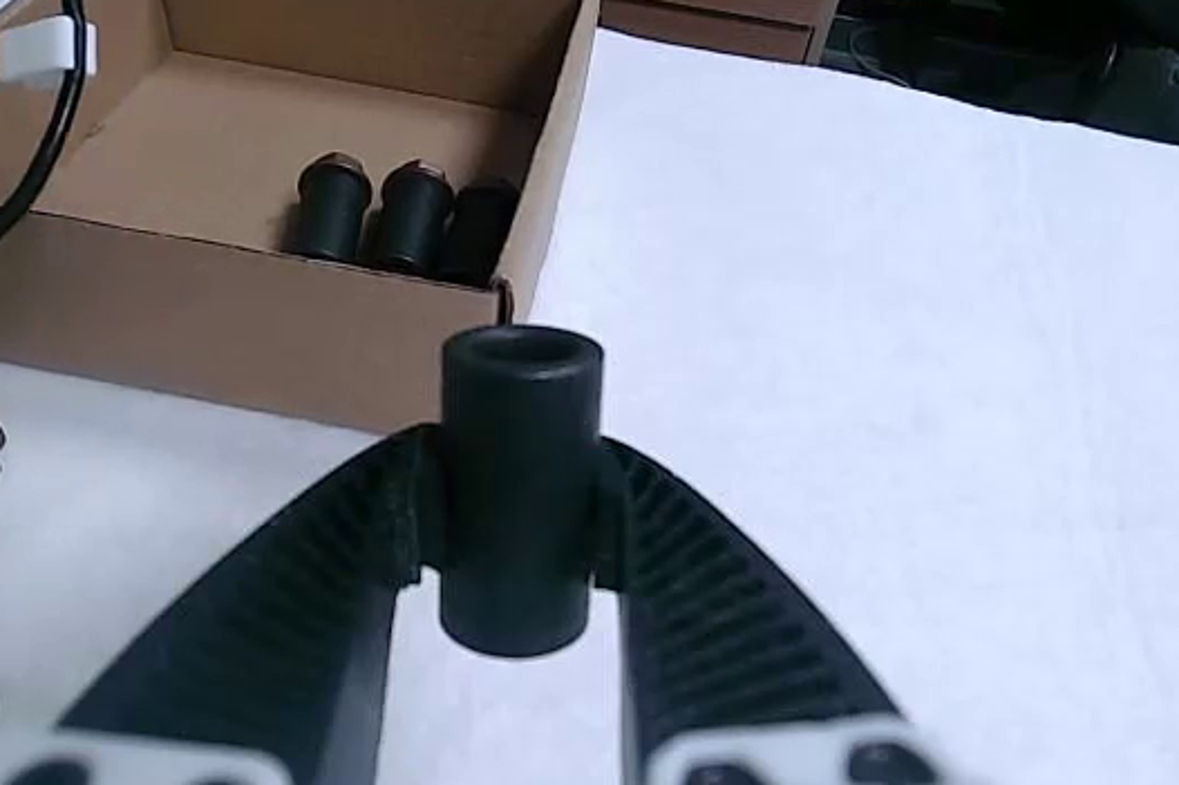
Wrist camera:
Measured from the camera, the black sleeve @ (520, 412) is 11.9 cm away.
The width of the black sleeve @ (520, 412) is 2.0 cm.
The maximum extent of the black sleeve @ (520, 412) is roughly 4.2 cm.
